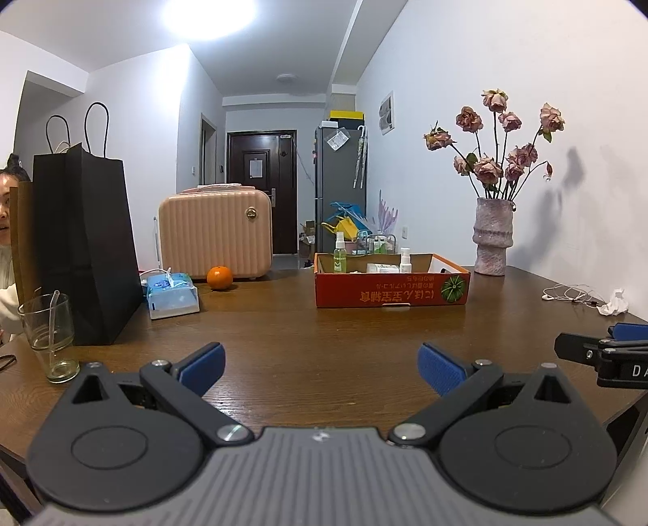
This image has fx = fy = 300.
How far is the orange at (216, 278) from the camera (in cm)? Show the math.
Real span ~ 6.5 cm
Opposite edges: (206, 278), (233, 278)
Apparent span = 233 - 206 = 27 px
Distance from the camera = focal length * real span / apparent span = 300 * 6.5 / 27 = 72.2 cm
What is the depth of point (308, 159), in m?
4.811
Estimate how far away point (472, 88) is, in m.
1.130
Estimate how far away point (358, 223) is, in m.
2.919
